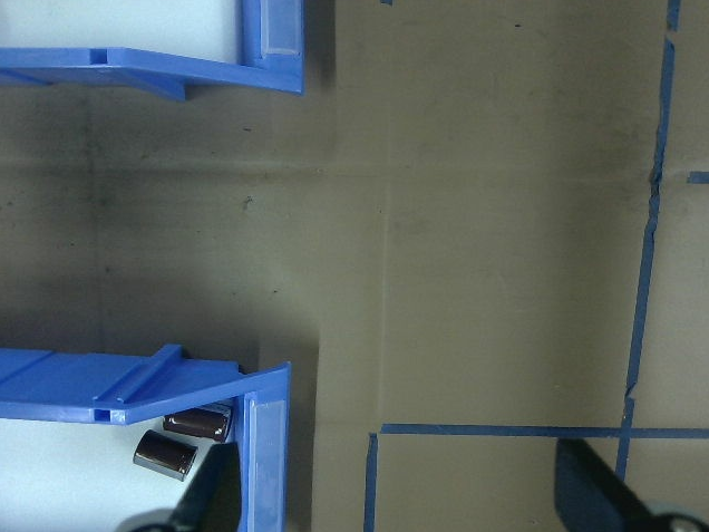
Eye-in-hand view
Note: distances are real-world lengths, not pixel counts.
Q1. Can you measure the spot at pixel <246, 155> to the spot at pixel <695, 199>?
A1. ~393 mm.

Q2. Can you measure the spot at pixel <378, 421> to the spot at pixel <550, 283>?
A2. ~202 mm.

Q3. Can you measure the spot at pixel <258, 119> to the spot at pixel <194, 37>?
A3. ~80 mm.

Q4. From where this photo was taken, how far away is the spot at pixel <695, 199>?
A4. ~448 mm.

